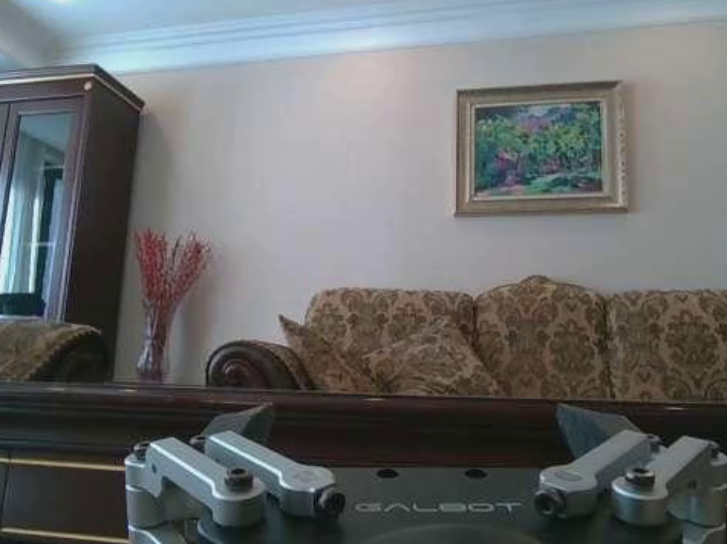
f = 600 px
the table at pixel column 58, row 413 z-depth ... 2.7 ft
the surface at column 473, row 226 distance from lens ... 9.4 ft
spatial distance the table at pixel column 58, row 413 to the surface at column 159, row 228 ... 8.5 ft
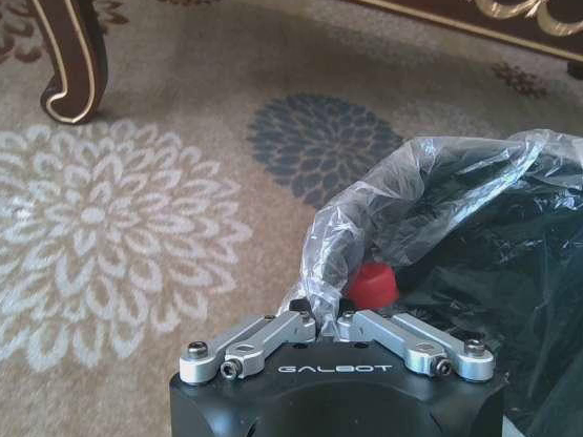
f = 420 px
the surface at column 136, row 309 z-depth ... 1.7 ft
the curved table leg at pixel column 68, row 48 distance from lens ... 2.0 ft
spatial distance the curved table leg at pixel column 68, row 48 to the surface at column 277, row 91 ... 1.4 ft
